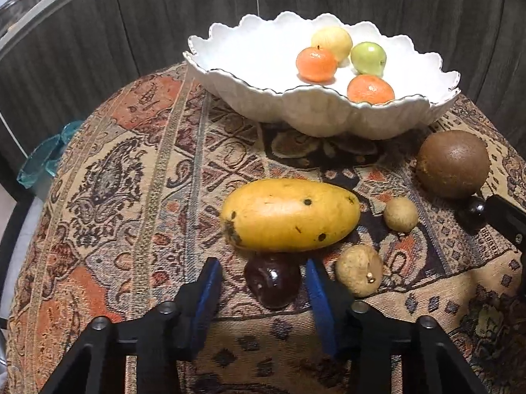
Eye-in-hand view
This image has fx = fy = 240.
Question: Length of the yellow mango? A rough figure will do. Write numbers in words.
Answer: Three inches.

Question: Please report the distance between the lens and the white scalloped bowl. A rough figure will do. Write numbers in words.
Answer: Ten inches.

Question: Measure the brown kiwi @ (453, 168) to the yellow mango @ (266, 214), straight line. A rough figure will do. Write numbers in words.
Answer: Five inches.

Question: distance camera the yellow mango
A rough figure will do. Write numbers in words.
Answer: Four inches.

